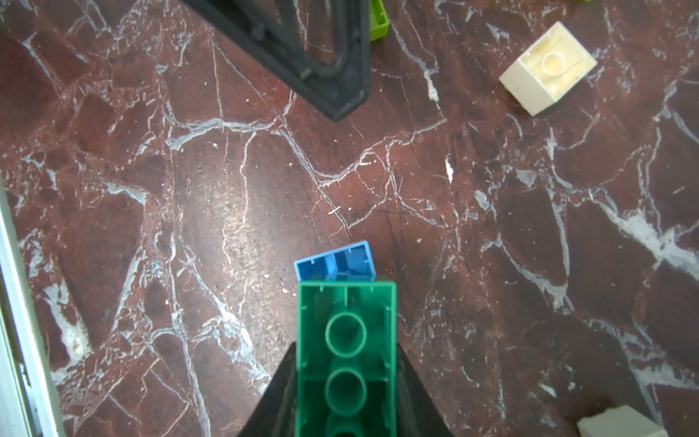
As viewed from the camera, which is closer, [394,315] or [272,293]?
[394,315]

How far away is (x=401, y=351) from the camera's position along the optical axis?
0.282ft

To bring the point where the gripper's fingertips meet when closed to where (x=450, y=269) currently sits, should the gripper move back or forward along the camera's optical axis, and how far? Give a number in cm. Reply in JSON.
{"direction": "forward", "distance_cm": 6.5}

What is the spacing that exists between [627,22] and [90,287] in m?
0.399

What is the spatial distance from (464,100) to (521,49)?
50 mm

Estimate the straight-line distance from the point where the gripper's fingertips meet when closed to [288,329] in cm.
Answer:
7.9

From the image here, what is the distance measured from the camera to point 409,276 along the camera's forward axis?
6.32 inches

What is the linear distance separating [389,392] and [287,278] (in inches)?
4.02

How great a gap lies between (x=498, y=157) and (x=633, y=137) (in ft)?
0.285

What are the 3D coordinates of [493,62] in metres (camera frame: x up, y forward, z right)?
(0.095, 0.165, 0.101)

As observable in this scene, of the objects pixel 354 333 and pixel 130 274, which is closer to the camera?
pixel 354 333

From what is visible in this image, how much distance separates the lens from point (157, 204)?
169mm

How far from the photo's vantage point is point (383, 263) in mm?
161

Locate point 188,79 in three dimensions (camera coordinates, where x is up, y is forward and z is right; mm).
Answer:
(88, 172, -108)

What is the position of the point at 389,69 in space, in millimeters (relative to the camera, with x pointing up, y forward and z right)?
(92, 167, 31)

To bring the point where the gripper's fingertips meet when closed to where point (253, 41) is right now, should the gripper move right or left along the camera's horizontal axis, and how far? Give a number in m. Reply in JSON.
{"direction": "left", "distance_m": 0.022}

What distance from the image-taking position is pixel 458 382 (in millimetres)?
156

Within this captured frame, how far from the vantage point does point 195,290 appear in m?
0.165

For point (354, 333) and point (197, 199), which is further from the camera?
point (197, 199)

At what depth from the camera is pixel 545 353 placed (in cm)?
15.5

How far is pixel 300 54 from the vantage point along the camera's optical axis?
0.208 feet

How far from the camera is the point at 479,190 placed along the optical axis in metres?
0.161

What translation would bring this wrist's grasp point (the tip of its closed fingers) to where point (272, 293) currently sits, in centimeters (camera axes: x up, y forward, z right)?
(0.2, 6.8, -4.8)

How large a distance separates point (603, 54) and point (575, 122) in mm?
47

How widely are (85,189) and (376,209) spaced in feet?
0.664
